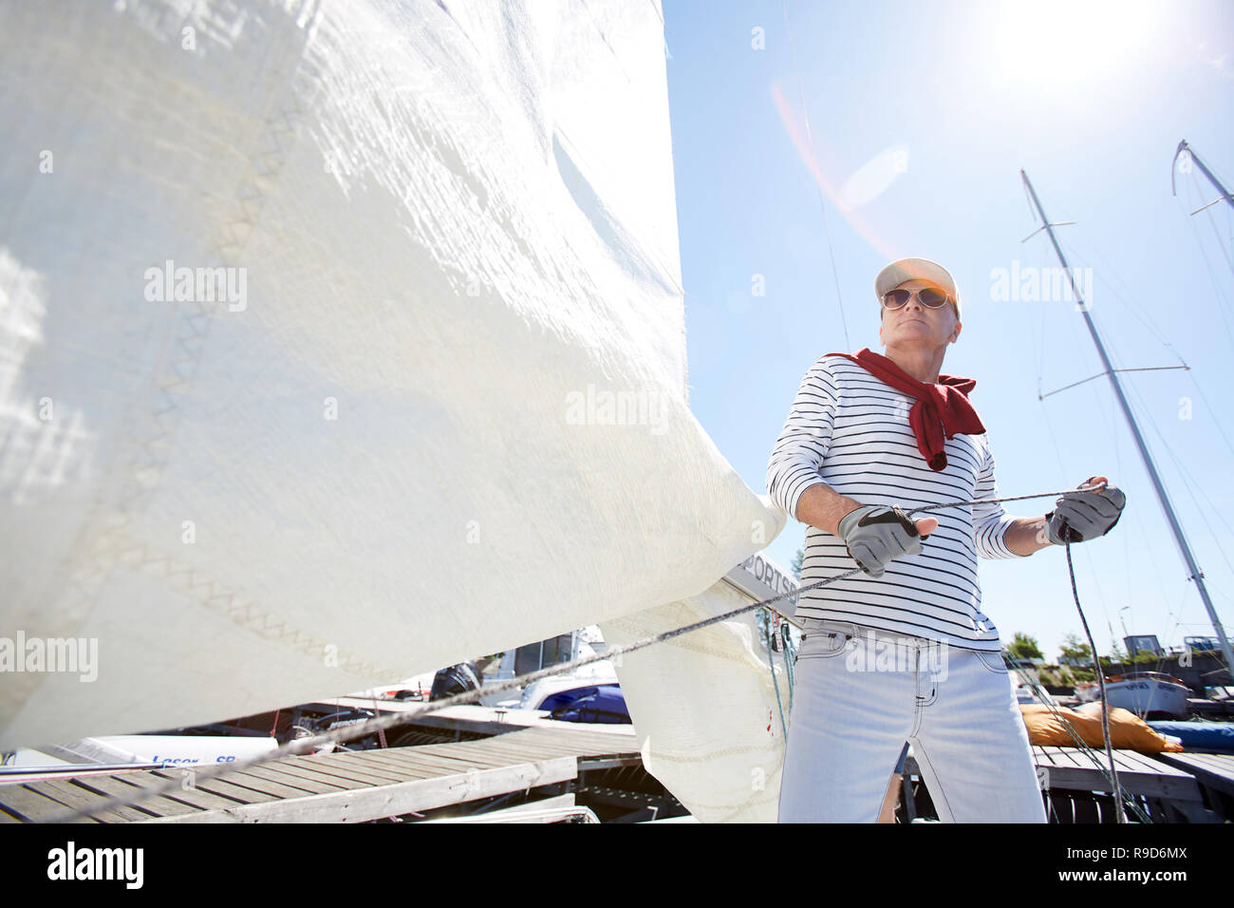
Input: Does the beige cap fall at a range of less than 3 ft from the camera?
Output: No.
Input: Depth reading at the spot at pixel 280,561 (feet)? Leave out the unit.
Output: 2.9
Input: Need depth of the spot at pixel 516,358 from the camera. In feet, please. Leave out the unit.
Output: 3.4
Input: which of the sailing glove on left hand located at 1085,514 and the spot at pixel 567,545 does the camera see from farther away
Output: sailing glove on left hand located at 1085,514
